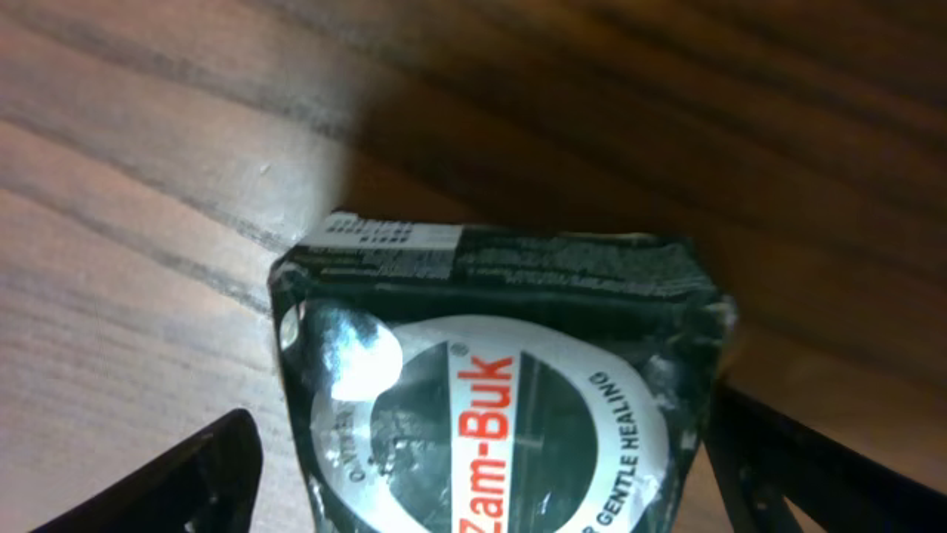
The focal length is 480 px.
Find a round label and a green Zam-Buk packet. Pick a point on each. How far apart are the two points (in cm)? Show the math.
Round label: at (511, 437), depth ~ 7.2 cm
Green Zam-Buk packet: at (500, 354), depth ~ 6.5 cm
Gap across the image ~ 1.4 cm
Depth gap = 7.2 - 6.5 = 0.7 cm
Total distance = sqrt(gap across the image**2 + depth gap**2) = sqrt(1.4**2 + 0.7**2) = 1.6 cm
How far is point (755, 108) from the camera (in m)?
0.072
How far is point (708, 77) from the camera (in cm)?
7.0
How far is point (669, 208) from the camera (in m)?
0.080
